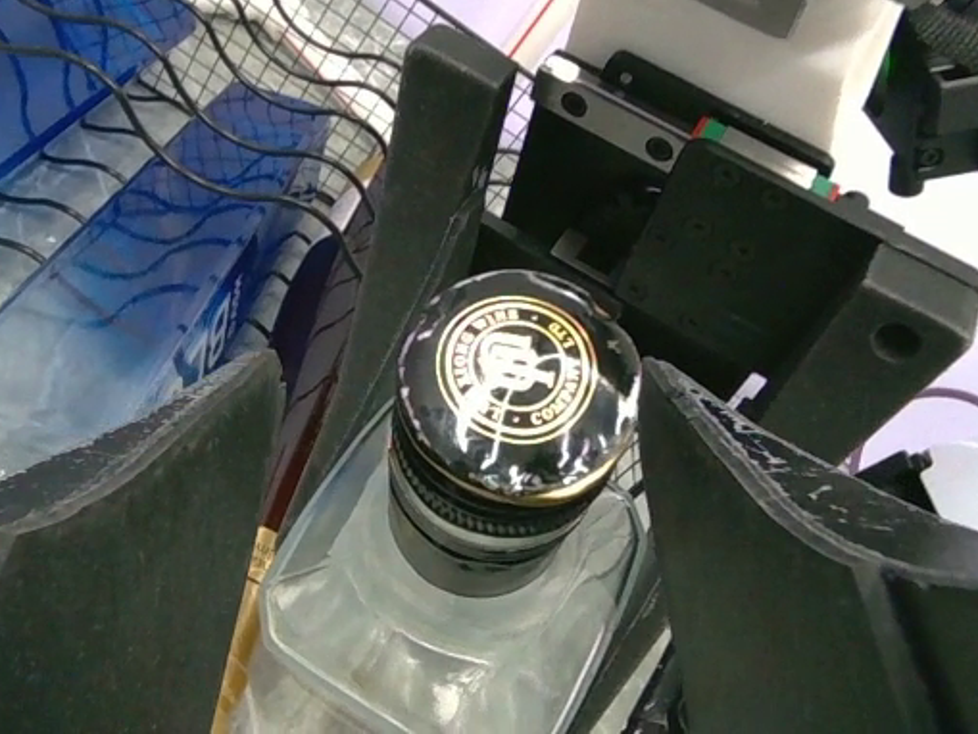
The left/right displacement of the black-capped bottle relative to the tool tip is 0.4 cm right.
